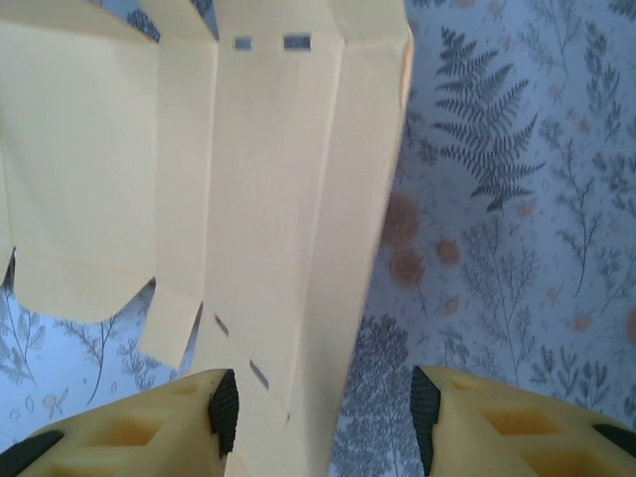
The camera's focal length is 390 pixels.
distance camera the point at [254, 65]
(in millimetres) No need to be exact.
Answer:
~159 millimetres.
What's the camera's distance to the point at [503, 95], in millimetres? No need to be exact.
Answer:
~329 millimetres.
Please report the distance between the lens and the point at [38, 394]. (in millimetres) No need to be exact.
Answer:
~264 millimetres.
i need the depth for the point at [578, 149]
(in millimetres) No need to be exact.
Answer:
~344 millimetres.
